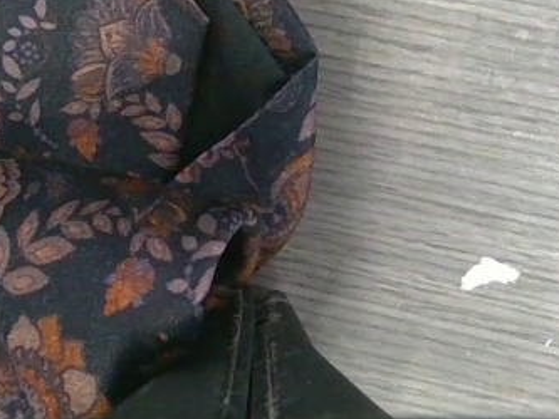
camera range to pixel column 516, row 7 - 121mm.
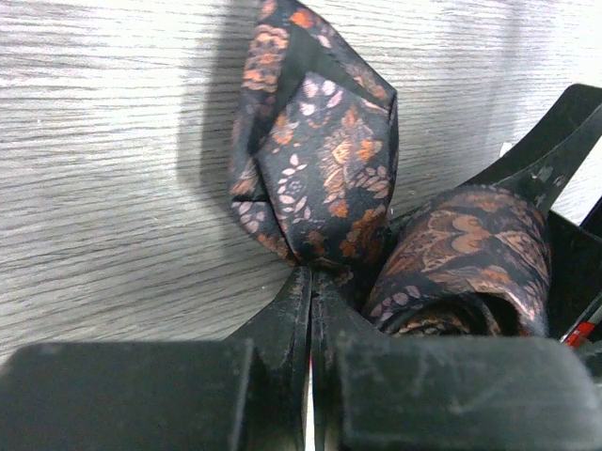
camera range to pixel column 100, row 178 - 106mm.
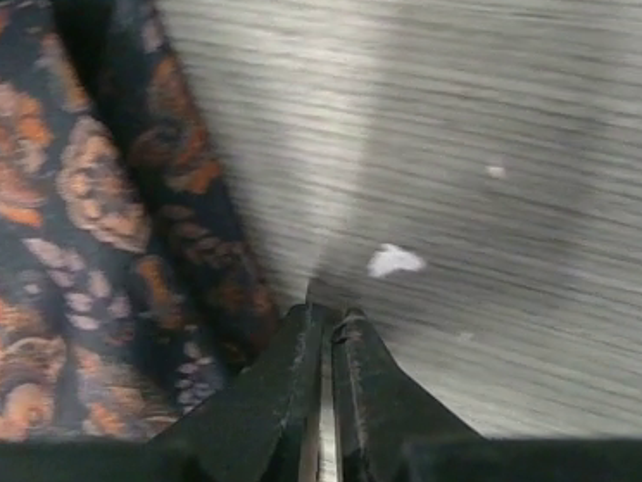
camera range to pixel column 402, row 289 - 142mm.
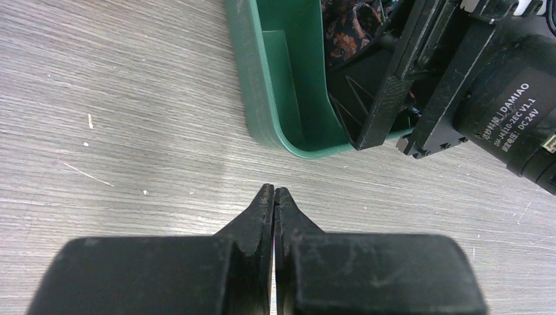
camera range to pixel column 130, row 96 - 222mm.
